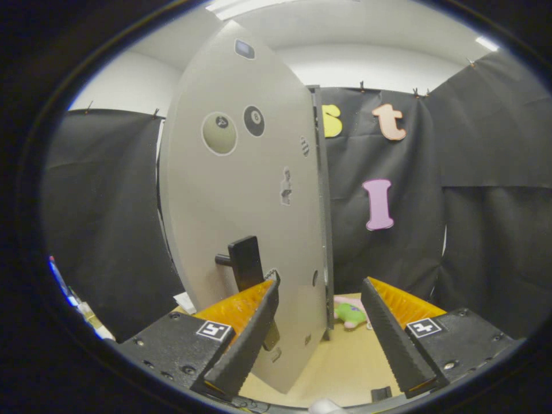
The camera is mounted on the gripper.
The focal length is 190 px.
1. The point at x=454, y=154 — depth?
0.623 m
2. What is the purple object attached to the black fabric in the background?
It is a purple cutout shaped like the letter I.
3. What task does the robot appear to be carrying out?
Opening or closing a door
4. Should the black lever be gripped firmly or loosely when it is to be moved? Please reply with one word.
Firmly
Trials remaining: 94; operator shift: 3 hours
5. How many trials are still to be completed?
There are 94 trials remaining.
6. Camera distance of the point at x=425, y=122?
0.771 m
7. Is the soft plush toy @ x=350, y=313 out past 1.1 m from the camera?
no
